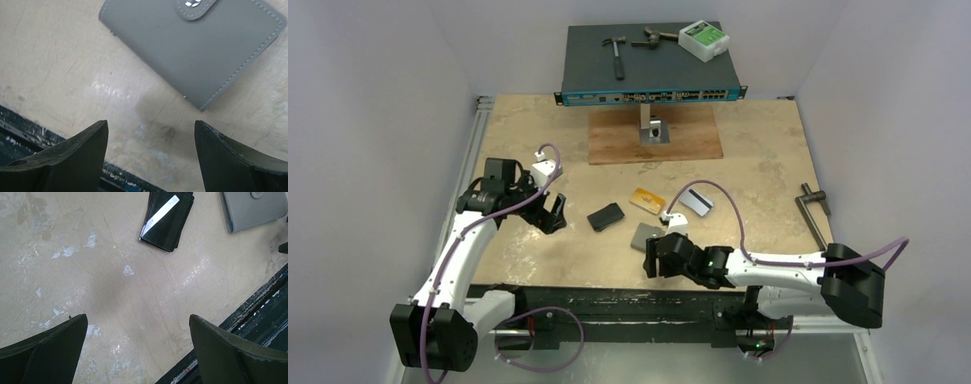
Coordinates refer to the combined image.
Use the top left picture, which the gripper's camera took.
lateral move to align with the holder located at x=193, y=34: Right by 2.8 centimetres.
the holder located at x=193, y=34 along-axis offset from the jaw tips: 3.7 centimetres.
